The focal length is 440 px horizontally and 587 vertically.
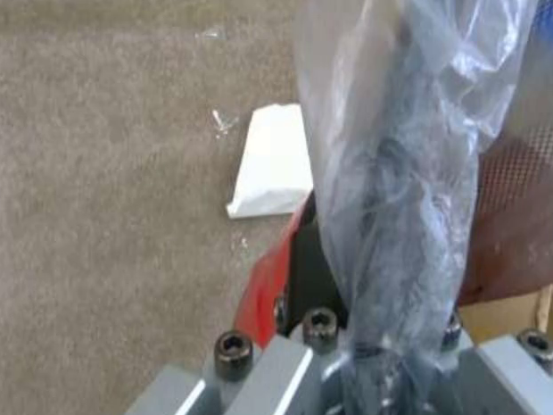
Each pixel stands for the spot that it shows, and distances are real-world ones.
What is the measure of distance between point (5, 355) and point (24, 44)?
0.30 metres

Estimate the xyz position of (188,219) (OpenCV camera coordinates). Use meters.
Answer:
(-0.108, 0.011, 0.550)

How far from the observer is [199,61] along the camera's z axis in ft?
2.05

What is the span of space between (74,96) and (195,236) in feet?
0.68

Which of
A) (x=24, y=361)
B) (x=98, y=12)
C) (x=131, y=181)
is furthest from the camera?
(x=98, y=12)

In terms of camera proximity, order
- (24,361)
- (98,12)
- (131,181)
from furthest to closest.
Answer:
(98,12) > (131,181) > (24,361)

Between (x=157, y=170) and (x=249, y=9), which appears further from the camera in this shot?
(x=249, y=9)

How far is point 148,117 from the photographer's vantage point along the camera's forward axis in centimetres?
58.5

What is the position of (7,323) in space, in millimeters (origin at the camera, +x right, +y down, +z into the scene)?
(-283, 92, 482)

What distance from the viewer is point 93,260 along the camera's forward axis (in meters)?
0.52

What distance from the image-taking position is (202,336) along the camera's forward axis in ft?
1.66

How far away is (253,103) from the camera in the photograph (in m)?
0.62

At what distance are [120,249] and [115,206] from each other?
1.65 inches

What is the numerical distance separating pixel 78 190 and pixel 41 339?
0.13m

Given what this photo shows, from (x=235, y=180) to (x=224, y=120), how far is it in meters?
0.07

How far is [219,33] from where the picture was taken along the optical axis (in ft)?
2.12

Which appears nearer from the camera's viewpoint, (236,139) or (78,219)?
(78,219)

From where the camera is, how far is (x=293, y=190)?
54.5 cm

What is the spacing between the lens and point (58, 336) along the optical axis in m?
0.48

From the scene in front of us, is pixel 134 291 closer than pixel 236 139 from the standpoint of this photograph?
Yes

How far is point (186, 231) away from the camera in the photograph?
1.785 feet

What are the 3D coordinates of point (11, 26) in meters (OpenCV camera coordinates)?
(-0.342, -0.175, 0.594)

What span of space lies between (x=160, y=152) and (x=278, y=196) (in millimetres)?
158
